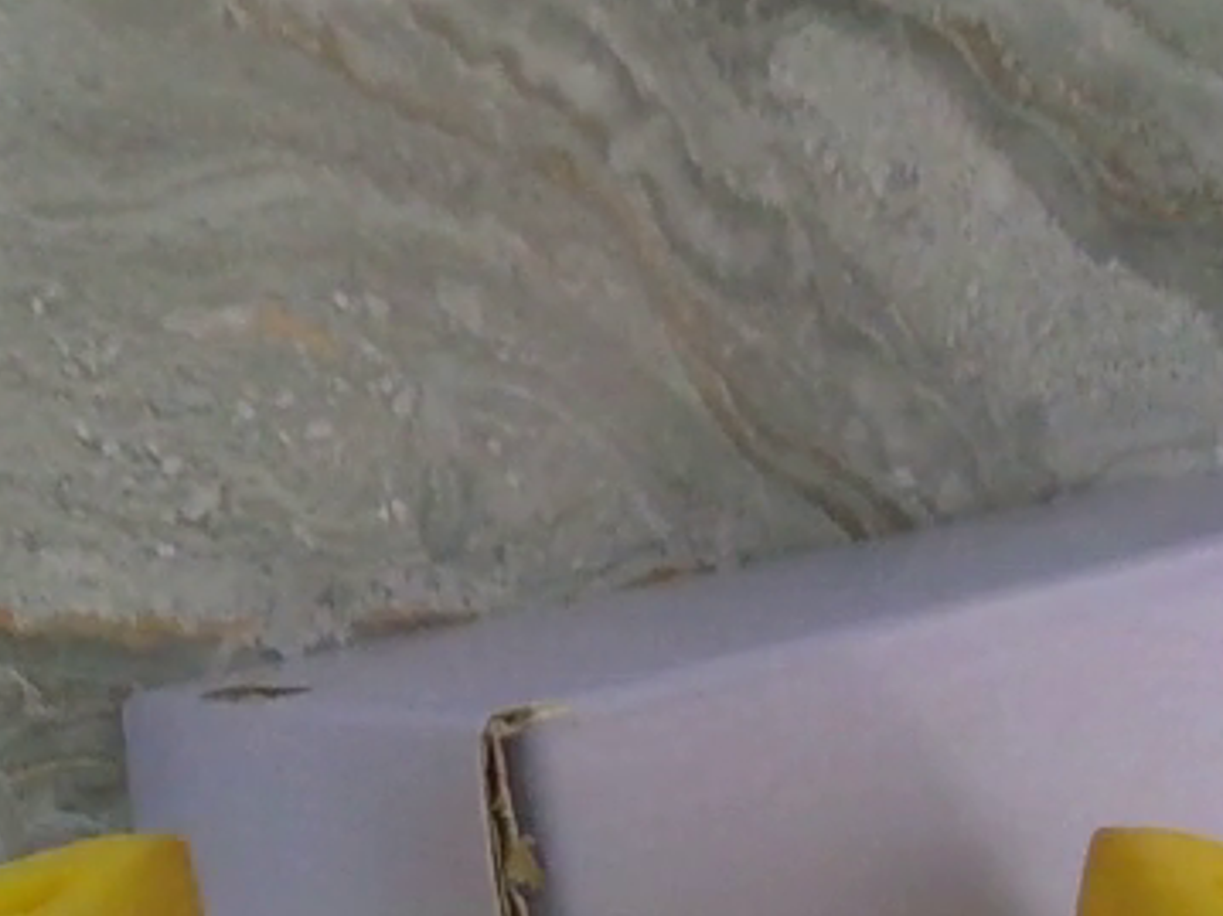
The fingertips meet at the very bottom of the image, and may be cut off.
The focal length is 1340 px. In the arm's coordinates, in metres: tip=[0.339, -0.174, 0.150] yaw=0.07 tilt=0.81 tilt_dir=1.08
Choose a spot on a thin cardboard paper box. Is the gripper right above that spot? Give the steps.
Thin cardboard paper box: at (648, 907)
Going straight down, the gripper lands at: (635, 909)
Gap right in the picture ≈ -0.003 m
Gap up in the picture ≈ 0.001 m
Picture right, in the arm's axes = (cos(yaw), sin(yaw)) = (cos(0.07), sin(0.07)) = (0.998, 0.070)
Picture up, in the arm's axes = (-sin(yaw), cos(yaw)) = (-0.070, 0.998)
Move = gap right * picture right + gap up * picture up = -0.003 * (0.998, 0.070) + 0.001 * (-0.070, 0.998) = (-0.003, 0.001) m
Goal = tip + move = (0.339, -0.174) + (-0.003, 0.001) = (0.336, -0.173) m
Distance to move = sqrt((-0.003)^2 + 0.001^2) = 0.003 m
Lined up (within 0.02 m)? 0.003 < 0.02, so yes
